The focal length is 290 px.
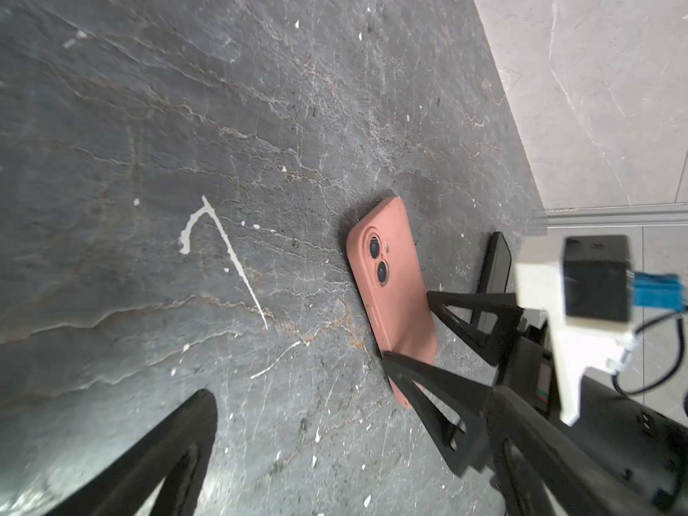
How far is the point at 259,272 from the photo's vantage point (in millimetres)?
153

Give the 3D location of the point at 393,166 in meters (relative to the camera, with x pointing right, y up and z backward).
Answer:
(0.041, 0.071, -0.233)

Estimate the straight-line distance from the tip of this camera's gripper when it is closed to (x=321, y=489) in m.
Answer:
0.132

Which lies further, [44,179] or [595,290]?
[595,290]

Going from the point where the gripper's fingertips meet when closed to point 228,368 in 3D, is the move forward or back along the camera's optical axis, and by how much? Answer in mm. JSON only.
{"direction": "forward", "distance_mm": 47}

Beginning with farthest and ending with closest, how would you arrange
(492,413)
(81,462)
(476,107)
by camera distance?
(476,107) → (81,462) → (492,413)

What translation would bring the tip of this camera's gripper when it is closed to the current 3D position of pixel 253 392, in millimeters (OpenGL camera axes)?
(-49, -18, -57)

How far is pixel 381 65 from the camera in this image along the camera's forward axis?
216mm

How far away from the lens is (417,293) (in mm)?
240

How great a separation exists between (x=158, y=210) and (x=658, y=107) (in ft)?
2.198

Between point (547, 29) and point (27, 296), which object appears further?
point (547, 29)

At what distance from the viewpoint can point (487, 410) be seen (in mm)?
92

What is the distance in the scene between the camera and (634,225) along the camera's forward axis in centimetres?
64.9

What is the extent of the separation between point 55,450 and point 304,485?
12.6 cm

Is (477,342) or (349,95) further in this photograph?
(477,342)

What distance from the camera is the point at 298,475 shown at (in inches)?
6.96

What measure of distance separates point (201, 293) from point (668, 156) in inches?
30.24

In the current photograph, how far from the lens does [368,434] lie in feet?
0.732

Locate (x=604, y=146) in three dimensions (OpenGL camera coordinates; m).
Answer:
(0.488, 0.196, -0.516)

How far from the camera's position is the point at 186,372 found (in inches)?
5.13

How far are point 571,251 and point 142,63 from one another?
0.199m

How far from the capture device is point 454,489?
342 millimetres

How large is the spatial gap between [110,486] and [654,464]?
9.07 inches

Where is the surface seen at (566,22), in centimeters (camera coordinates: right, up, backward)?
(29.4, 29.1, -35.9)

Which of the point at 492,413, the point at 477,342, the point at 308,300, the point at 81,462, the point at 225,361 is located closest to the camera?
the point at 492,413

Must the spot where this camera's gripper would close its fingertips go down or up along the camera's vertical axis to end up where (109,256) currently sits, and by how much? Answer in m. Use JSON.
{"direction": "up", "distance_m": 0.047}

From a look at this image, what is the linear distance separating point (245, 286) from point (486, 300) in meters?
0.182
